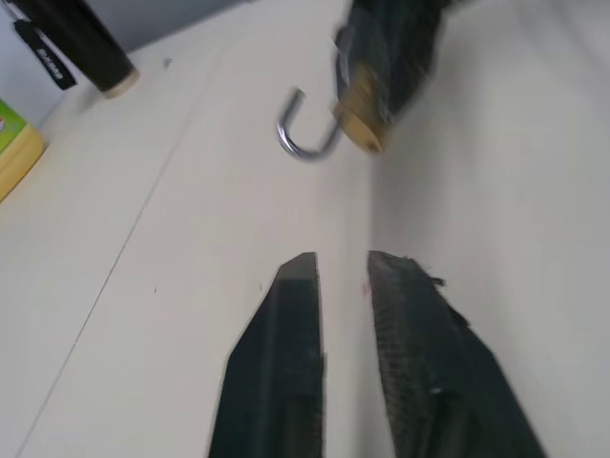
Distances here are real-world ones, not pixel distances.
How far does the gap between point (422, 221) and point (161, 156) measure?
281 mm

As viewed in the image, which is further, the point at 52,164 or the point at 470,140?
the point at 52,164

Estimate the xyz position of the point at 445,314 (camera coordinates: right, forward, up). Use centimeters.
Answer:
(2.5, 7.2, -1.5)

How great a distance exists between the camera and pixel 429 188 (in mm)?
224

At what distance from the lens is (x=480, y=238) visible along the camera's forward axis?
19.5 centimetres

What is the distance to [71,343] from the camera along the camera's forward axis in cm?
29.6

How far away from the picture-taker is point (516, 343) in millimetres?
161

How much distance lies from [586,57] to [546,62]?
0.02 metres

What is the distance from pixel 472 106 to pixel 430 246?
0.10 meters

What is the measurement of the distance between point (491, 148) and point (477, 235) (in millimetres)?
56

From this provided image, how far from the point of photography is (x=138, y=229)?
34.1 centimetres

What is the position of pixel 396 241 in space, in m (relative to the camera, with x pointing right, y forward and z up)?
(0.047, 0.215, -0.007)

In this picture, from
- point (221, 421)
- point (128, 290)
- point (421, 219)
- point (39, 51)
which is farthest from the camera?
point (39, 51)

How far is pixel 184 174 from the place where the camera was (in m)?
0.36

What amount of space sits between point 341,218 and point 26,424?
24.6cm

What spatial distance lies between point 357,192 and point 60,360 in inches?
9.41

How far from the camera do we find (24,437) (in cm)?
26.2

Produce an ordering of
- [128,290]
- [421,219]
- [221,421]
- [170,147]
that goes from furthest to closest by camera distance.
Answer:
1. [170,147]
2. [128,290]
3. [421,219]
4. [221,421]

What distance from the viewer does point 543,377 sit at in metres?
0.15

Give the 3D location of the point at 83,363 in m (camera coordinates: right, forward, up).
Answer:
(-0.150, 0.278, -0.091)

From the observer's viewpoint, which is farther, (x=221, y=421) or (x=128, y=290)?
(x=128, y=290)

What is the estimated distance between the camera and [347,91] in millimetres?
141

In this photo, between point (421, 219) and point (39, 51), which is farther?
point (39, 51)
